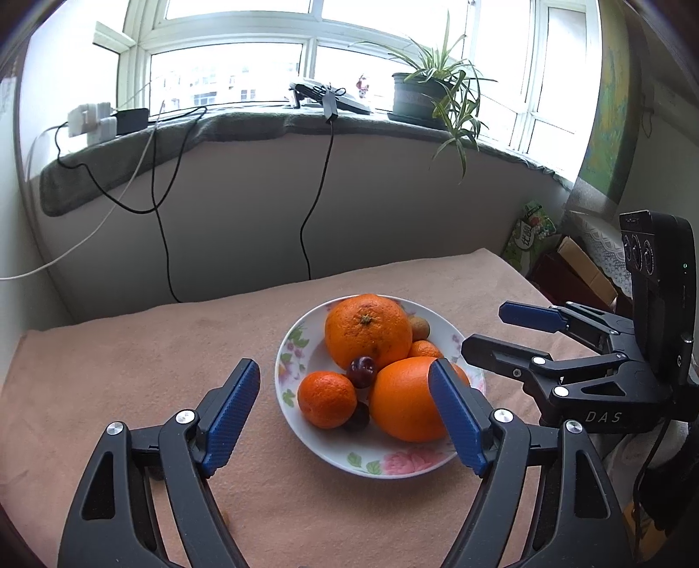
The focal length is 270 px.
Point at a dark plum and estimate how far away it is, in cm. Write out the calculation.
Position in the image: (360, 373)
Edge pixels: (353, 360), (372, 384)
Size in pixels = sqrt((372 - 353)^2 + (384 - 360)^2) = 31 px
Actual size: about 2.2 cm
Depth = focal length * actual size / size in pixels = 270 * 2.2 / 31 = 19.2 cm
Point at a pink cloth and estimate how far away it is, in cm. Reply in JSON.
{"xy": [295, 509], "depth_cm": 13.9}
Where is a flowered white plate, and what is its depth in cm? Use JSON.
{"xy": [370, 452], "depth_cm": 16.5}
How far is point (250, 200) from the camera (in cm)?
36.9
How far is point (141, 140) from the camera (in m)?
0.244
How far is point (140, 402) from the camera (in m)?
0.174
